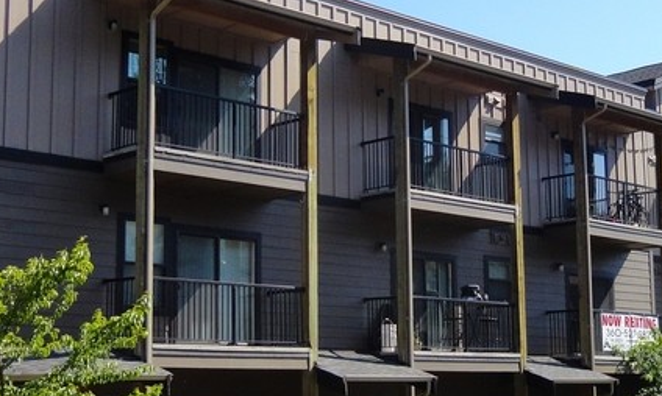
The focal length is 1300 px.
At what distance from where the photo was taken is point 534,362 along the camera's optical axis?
96.8 ft

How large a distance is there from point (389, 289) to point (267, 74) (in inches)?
212

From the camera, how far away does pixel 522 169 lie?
102 ft

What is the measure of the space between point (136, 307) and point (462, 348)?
1135 cm

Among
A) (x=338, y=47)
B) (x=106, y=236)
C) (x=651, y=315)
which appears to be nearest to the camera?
(x=106, y=236)

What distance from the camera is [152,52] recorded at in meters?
21.9

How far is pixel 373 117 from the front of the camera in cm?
2776

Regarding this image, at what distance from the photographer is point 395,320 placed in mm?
26840

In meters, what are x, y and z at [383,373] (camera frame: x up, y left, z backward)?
(-3.29, -0.98, -24.42)

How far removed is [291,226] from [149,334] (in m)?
5.53

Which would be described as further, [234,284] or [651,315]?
[651,315]

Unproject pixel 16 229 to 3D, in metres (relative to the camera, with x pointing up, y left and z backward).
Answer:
(-0.52, 5.13, -21.48)

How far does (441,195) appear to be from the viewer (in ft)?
89.4

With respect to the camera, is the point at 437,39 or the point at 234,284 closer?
the point at 234,284

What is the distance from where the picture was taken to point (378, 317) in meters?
26.9

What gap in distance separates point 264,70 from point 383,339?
587cm

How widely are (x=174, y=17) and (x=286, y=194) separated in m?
3.88

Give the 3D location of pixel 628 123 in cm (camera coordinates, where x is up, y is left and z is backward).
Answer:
(190, -763, -3299)

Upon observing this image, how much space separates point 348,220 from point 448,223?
318 centimetres

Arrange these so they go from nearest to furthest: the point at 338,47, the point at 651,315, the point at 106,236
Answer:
the point at 106,236
the point at 338,47
the point at 651,315

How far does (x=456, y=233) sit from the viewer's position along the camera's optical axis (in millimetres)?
29582

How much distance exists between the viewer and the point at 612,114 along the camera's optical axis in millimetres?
31705

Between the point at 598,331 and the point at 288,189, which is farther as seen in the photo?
the point at 598,331
